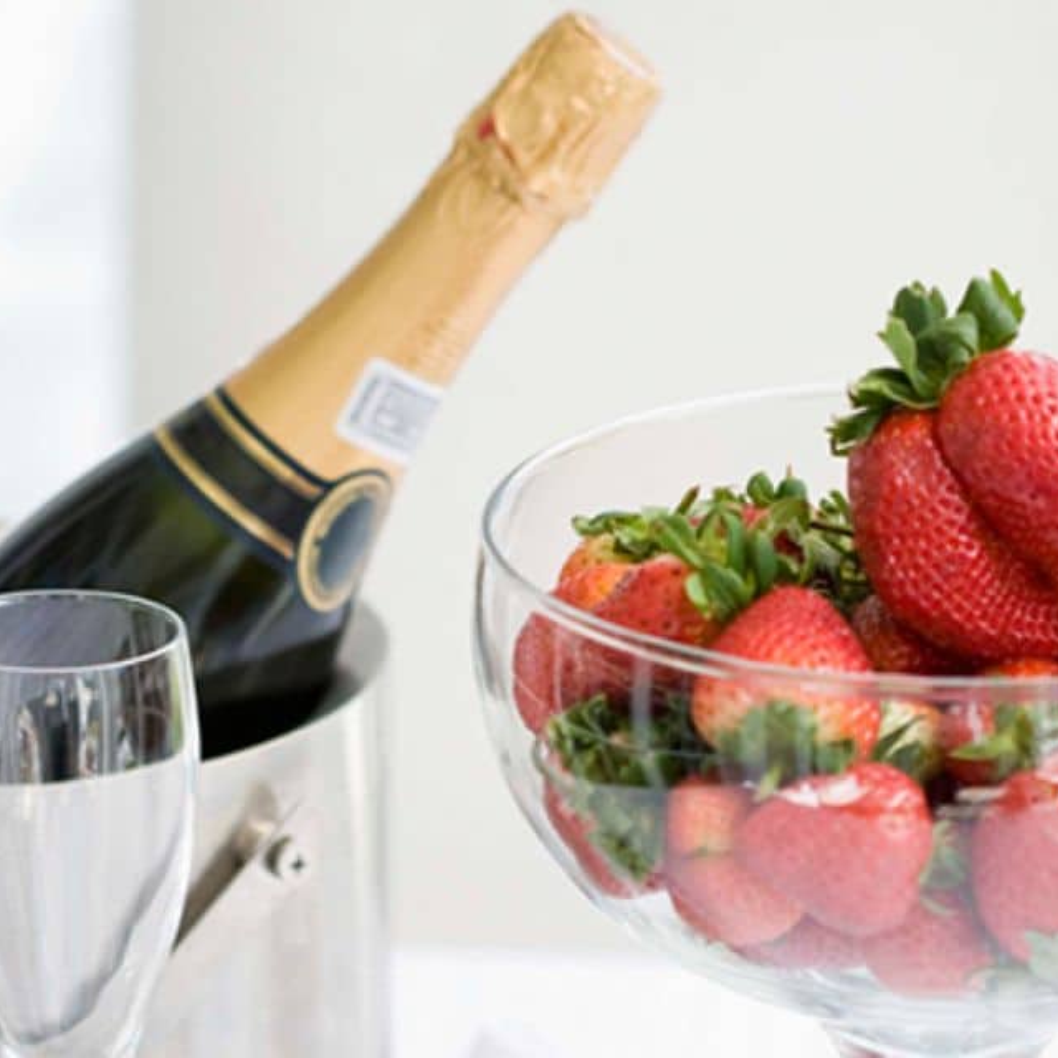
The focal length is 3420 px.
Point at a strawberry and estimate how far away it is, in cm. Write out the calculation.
Location: (987, 485)
Edges: (915, 286), (1050, 657)
Size in the image = sqrt((1050 - 915)**2 + (657 - 286)**2) = 395 px
Actual size ~ 7.2 cm
Depth = focal length * actual size / size in the image = 3420 * 7.2 / 395 = 62.3 cm
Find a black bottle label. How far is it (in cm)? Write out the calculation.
Location: (278, 498)
Edges: (172, 419), (362, 564)
Size in the image = sqrt((362 - 172)**2 + (564 - 419)**2) = 239 px
Actual size ~ 5.9 cm
Depth = focal length * actual size / size in the image = 3420 * 5.9 / 239 = 84.4 cm
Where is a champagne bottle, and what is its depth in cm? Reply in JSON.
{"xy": [306, 424], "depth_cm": 82.6}
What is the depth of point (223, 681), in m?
0.85
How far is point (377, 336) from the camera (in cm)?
81.1
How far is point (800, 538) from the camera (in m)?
0.65
